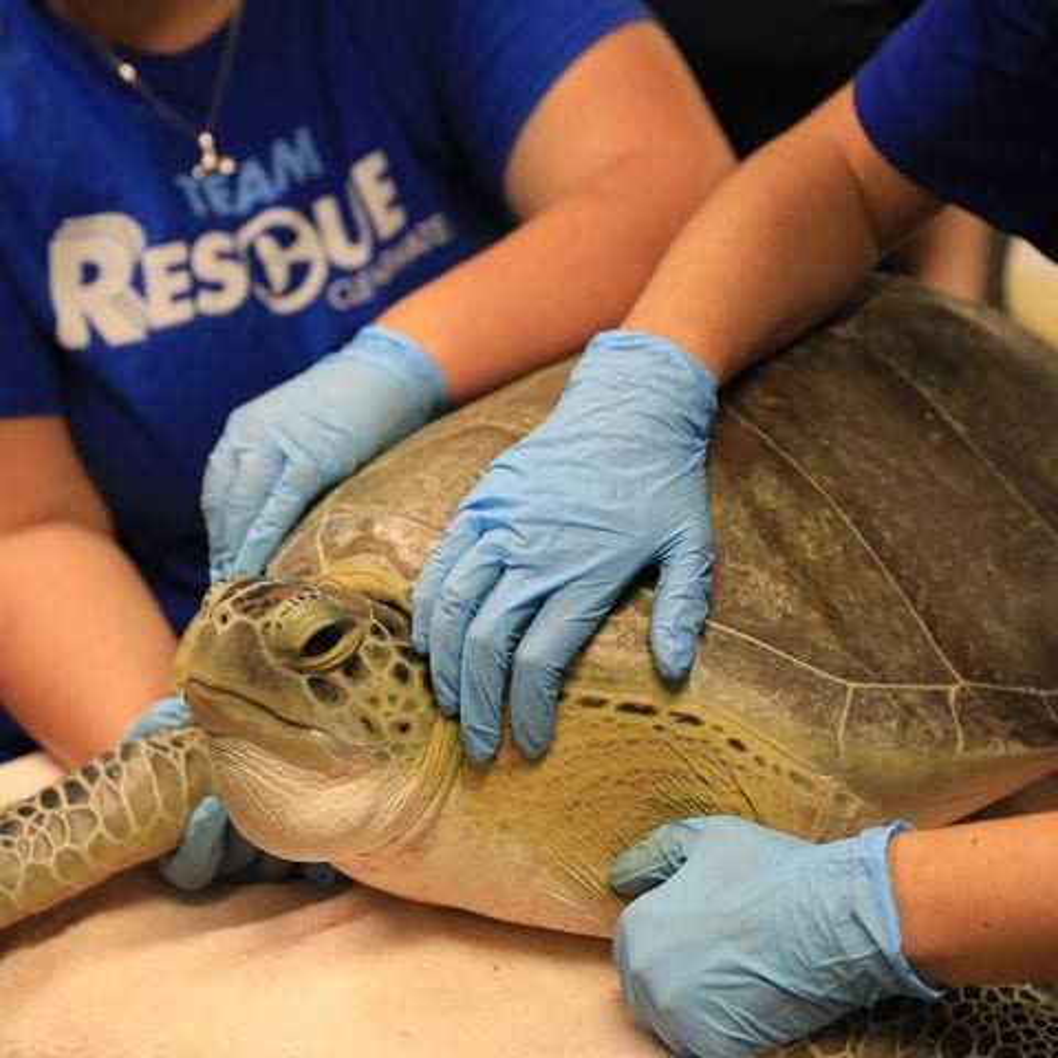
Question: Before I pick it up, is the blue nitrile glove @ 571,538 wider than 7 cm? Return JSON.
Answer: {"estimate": true}

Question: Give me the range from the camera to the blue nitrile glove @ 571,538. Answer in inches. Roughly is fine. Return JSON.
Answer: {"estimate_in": 39}

